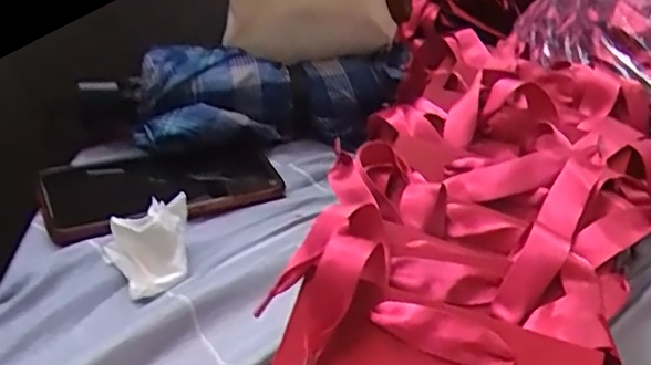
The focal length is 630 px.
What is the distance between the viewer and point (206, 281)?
387 millimetres

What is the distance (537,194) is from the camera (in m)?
0.38

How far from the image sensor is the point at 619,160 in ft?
1.33

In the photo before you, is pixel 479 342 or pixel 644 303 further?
pixel 644 303

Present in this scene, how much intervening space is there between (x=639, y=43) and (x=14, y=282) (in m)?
0.46

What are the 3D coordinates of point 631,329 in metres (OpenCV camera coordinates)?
(0.195, 0.093, 0.403)

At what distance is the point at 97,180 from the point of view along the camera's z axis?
0.54m

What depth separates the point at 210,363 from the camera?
1.127 ft

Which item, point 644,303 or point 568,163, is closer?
point 568,163

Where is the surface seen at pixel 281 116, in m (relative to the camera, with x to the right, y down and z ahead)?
(-0.037, -0.055, 0.529)

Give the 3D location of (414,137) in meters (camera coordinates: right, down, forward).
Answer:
(0.058, -0.029, 0.414)

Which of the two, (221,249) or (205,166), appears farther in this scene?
(205,166)

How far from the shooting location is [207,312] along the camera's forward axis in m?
0.36

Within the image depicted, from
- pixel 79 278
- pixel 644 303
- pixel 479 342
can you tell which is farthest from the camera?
pixel 644 303

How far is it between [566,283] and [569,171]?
0.266ft

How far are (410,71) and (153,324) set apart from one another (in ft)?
0.95

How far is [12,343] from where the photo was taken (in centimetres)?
33.9

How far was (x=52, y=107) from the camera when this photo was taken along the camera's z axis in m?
0.44

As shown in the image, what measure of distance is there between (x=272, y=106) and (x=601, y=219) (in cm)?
26.9

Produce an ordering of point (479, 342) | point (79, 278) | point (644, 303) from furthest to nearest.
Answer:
point (644, 303) > point (79, 278) > point (479, 342)

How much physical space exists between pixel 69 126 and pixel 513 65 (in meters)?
0.33

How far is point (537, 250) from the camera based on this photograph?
0.31 meters

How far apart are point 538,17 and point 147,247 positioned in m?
0.44
